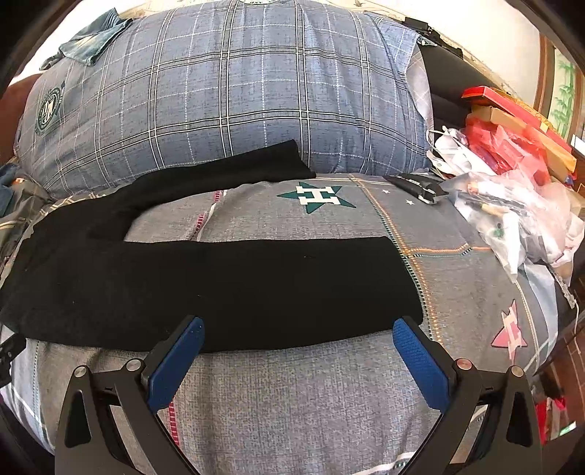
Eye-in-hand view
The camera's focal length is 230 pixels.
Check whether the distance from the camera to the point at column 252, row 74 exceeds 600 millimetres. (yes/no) no
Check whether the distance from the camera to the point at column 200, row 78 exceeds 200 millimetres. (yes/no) yes
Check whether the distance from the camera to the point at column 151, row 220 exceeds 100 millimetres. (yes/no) yes
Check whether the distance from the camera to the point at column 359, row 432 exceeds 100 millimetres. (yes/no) yes
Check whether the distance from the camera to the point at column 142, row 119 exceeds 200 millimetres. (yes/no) yes
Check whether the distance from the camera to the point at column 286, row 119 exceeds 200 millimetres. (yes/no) yes
